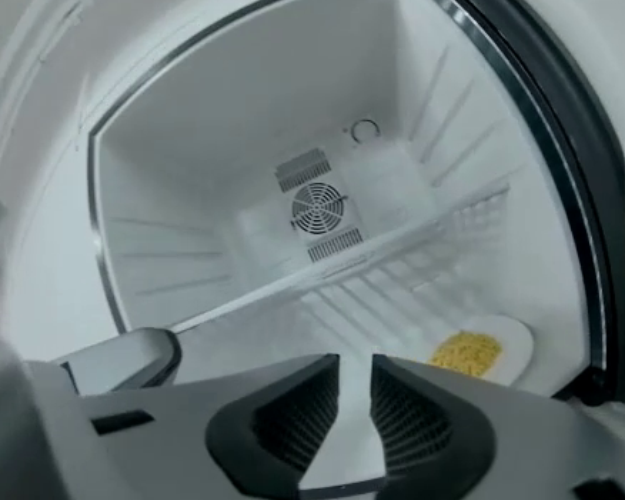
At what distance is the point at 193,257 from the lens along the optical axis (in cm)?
29.6

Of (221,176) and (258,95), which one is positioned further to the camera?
(221,176)

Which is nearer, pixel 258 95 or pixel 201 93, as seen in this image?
pixel 201 93

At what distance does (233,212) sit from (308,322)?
228 mm

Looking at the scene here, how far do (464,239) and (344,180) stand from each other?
201 millimetres

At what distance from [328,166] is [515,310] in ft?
1.09

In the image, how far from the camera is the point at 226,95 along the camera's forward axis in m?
0.22

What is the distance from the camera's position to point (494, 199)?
0.505 ft

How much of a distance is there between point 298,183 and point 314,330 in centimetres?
24.3

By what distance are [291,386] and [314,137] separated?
0.36m

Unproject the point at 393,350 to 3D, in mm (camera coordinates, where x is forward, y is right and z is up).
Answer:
(308, 124, -164)

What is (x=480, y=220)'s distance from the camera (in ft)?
0.62

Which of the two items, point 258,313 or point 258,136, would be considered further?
point 258,313

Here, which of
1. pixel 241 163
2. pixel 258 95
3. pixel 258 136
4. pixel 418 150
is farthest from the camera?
pixel 241 163

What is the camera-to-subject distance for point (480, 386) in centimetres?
5.5

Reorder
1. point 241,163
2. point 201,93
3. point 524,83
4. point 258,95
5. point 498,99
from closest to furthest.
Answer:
point 524,83
point 498,99
point 201,93
point 258,95
point 241,163

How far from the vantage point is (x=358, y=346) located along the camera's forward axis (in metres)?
0.33

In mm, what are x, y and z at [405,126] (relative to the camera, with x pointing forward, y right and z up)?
(271, 131, 185)

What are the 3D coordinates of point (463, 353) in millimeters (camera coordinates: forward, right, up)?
(180, 157, -114)

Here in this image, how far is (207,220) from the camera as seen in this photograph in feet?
1.16

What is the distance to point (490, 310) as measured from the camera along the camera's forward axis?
231 mm

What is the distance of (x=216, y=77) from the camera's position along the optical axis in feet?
0.64

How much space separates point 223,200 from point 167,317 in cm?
22.8
